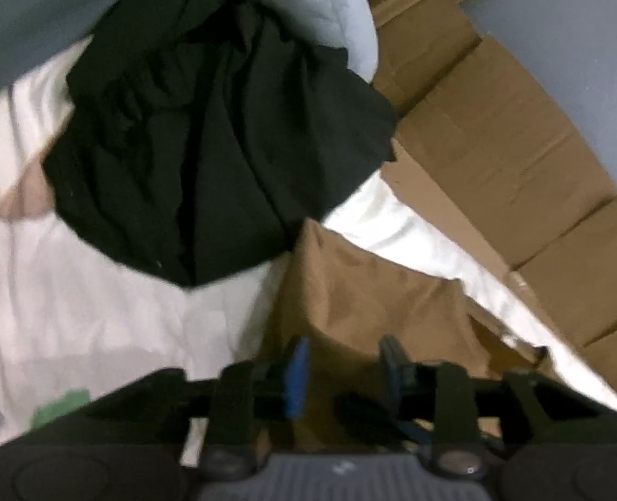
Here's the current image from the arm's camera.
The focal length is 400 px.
1. how far pixel (x=518, y=60) from the white bed sheet at (x=77, y=302)
Use centimetres.
Around 57.1cm
2. Looking at this photo, what's the depth of pixel (x=575, y=284) (centimetres)?
Around 52.4cm
3. Taking 10cm as the threshold, is the white bed sheet at (x=77, y=302) beyond it from the camera?
Yep
4. From where this photo was taken, how far away is pixel (x=328, y=91) (centimetres)?
Around 28.4cm
5. What's the depth of pixel (x=170, y=356) in this frame (centimetres)?
Around 22.3cm
